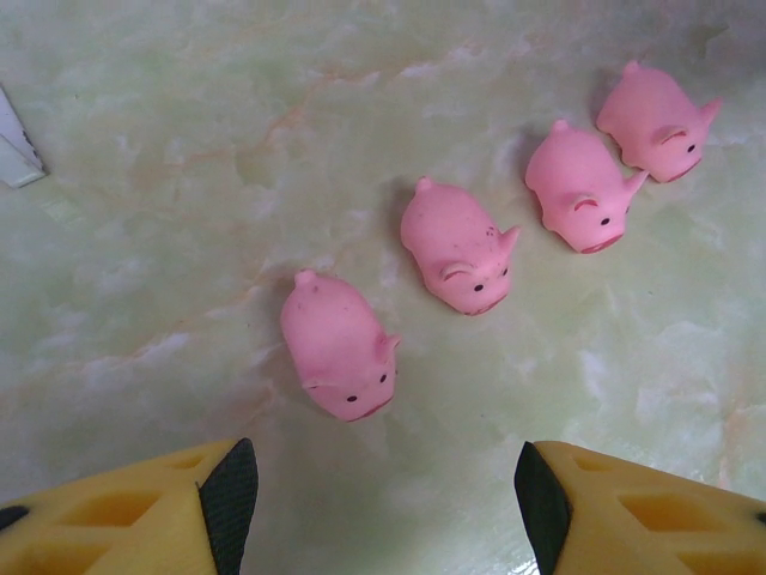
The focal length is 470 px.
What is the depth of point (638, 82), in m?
0.19
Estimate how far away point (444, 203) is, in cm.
16.0
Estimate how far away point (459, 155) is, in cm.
19.5
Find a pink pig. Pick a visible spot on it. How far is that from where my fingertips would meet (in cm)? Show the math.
Where the fingertips would meet: pixel (388, 434), depth ~ 9.5 cm
Pink pig: pixel (341, 350), depth ~ 14.1 cm
Forward = object depth - fingertip depth = 14.1 - 9.5 = 4.6 cm
Right of the fingertips ~ -1.3 cm
Down from the fingertips ~ -1.1 cm
Distance = sqrt(forward**2 + right**2 + down**2) = sqrt(4.6**2 + (-1.3)**2 + (-1.1)**2) = 4.9 cm
